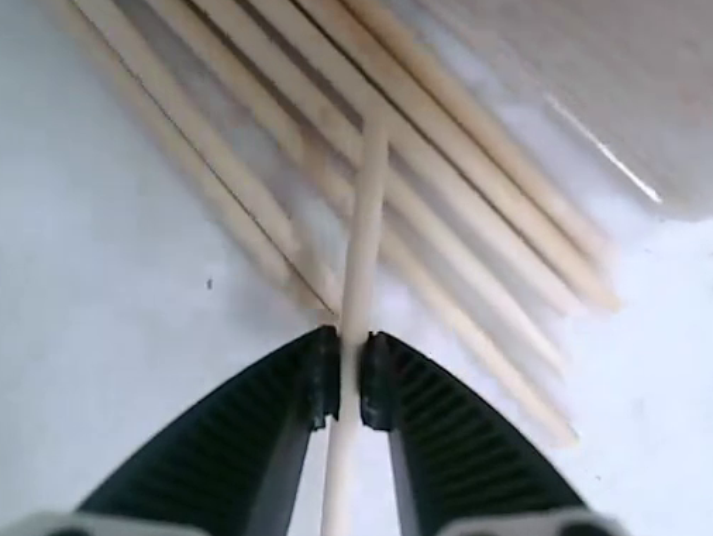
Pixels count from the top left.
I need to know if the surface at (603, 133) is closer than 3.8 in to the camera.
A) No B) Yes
A) No
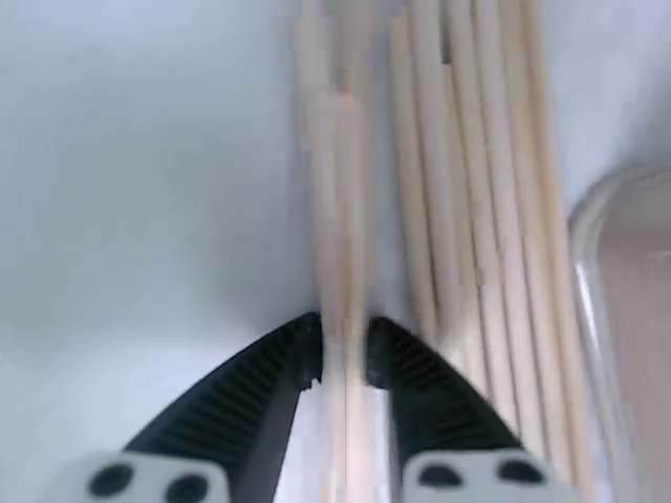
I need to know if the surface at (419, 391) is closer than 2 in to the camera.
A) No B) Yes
A) No
